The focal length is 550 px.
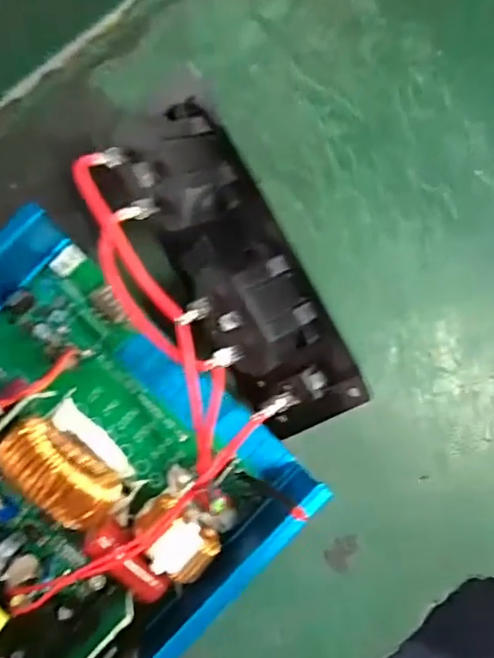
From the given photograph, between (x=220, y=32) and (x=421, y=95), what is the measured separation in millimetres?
91

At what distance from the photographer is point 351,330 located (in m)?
0.240

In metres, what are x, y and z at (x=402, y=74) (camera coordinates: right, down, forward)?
(0.066, -0.108, 0.248)

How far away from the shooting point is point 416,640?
0.397m

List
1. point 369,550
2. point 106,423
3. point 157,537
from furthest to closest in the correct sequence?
point 369,550
point 106,423
point 157,537

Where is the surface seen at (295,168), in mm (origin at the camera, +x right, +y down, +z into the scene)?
(21, -68, 244)

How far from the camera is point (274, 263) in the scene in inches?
7.76

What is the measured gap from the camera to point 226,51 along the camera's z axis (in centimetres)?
24.4

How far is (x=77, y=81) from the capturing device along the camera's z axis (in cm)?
23.4

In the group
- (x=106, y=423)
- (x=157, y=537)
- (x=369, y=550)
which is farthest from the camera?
(x=369, y=550)

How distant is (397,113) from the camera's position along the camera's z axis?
0.248 meters

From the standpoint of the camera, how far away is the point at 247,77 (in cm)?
24.5

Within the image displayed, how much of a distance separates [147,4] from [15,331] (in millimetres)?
150

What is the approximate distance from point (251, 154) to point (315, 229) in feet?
0.139

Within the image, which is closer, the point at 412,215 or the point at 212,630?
the point at 212,630

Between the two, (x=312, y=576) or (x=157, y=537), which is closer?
(x=157, y=537)

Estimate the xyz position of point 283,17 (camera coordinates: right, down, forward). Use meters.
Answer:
(0.015, -0.132, 0.246)

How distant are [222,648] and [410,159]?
0.226 metres

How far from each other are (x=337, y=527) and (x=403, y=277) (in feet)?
0.368

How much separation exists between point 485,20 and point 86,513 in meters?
0.261

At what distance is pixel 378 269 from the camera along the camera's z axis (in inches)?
9.63

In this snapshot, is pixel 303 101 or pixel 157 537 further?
pixel 303 101

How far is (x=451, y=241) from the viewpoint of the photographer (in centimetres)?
24.7
